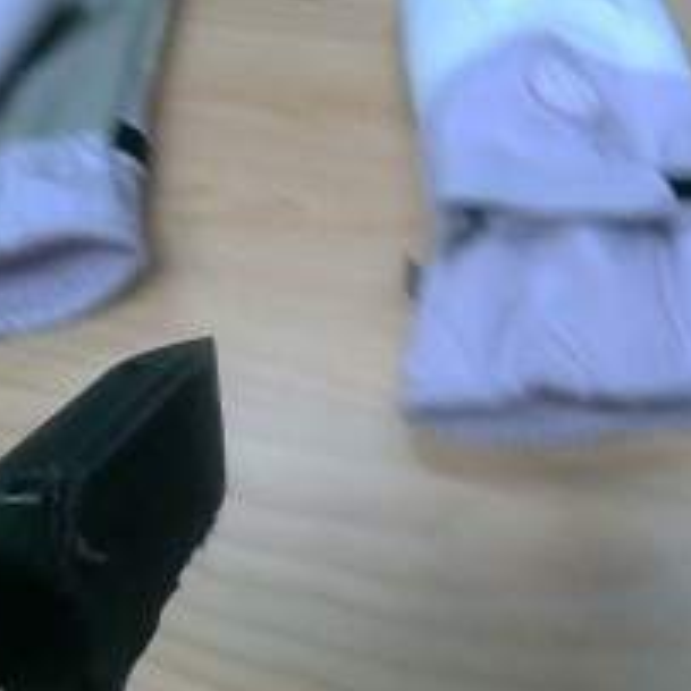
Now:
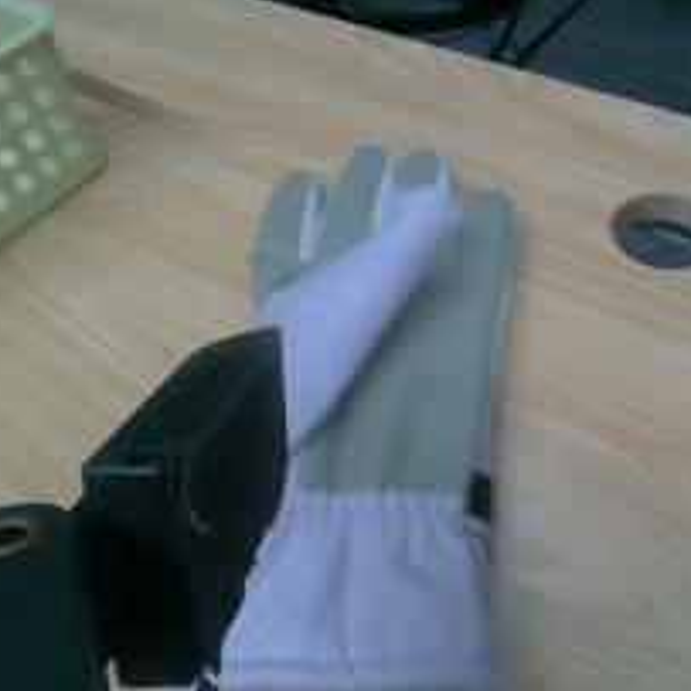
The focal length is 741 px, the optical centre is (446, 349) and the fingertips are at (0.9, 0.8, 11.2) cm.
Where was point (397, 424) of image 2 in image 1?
[47, 99]
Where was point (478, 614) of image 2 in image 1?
[121, 203]
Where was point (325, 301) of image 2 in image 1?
out of view
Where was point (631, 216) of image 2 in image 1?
out of view
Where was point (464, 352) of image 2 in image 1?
[111, 48]
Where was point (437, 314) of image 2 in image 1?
[90, 31]
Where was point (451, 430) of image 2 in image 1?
[95, 94]
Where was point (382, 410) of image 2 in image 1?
[36, 94]
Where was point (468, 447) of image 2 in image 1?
[110, 103]
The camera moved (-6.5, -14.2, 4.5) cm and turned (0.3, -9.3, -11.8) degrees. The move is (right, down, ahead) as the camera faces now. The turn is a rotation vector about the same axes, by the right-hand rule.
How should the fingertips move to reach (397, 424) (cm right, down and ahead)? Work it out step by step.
Same point in image 1: (47, 99)
Lens distortion: small
Without the rotation = (47, 99) rotated by (-0.3, 9.3, 11.8) degrees = (244, 60)
Parallax in y = 60 - 424 = -364 px
Pixels from centre = 60 - 349 = -289 px
Depth = (focal length × move down - pixels from centre × move ahead) / parallax = (741 × (-14.2) - (-289) × 4.5) / (-364) = (-10522.2 - (-1300.5)) / (-364) = -9221.7 / (-364) = 25.3 cm
Right of the camera = (x - centre x) × depth / focal length = (397 - 446) × 25.3 / 741 = -1.7 cm
Down from the camera = (y - centre y) × depth / focal length = (424 - 349) × 25.3 / 741 = 2.6 cm
Offset = (right, down, depth) - fingertips = (-1.7, 2.6, 25.3) - (0.9, 0.8, 11.2) = (-2.6, 1.8, 14.1) cm
Between the fingers? no
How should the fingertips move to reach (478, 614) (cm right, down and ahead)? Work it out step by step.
Same point in image 1: (121, 203)
Lens distortion: small
Without the rotation = (121, 203) rotated by (-0.3, 9.3, 11.8) degrees = (289, 166)
Parallax in y = 166 - 614 = -448 px
Pixels from centre = 166 - 349 = -183 px
Depth = (focal length × move down - pixels from centre × move ahead) / parallax = (741 × (-14.2) - (-183) × 4.5) / (-448) = (-10522.2 - (-823.5)) / (-448) = -9698.7 / (-448) = 21.6 cm
Right of the camera = (x - centre x) × depth / focal length = (478 - 446) × 21.6 / 741 = 0.9 cm
Down from the camera = (y - centre y) × depth / focal length = (614 - 349) × 21.6 / 741 = 7.7 cm
Offset = (right, down, depth) - fingertips = (0.9, 7.7, 21.6) - (0.9, 0.8, 11.2) = (0.0, 6.9, 10.4) cm
Between the fingers? no
